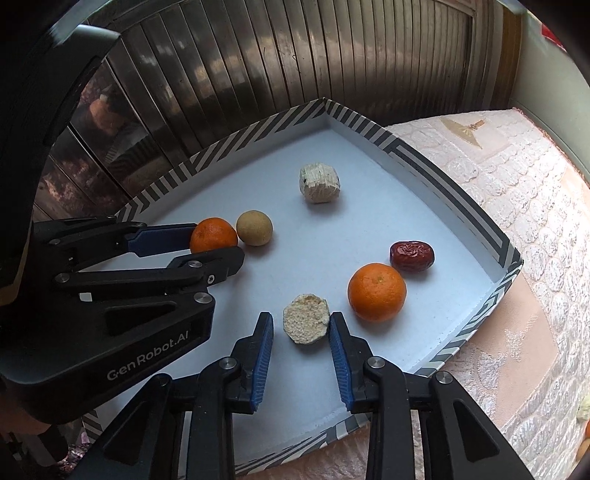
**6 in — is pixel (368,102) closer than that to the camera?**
No

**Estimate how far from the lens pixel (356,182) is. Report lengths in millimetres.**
171 mm

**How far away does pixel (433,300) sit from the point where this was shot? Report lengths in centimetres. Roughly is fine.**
12 cm

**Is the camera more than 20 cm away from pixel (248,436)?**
No

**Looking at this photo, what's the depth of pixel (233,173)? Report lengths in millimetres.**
201 mm

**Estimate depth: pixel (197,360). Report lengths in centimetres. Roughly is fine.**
13 cm

